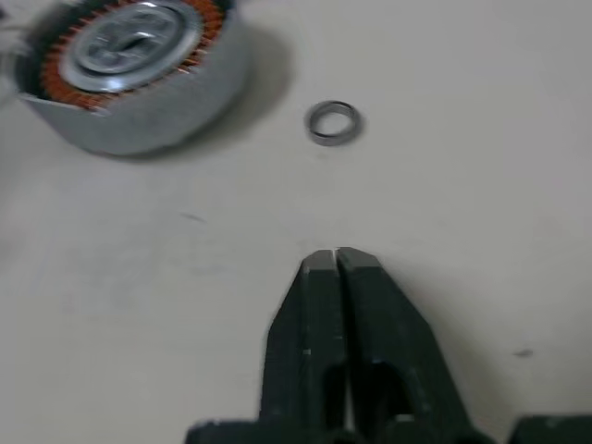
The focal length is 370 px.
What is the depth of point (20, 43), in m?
0.155
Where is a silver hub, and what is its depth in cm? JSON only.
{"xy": [142, 39], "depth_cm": 15.4}
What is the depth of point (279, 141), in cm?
14.7
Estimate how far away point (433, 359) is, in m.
0.062
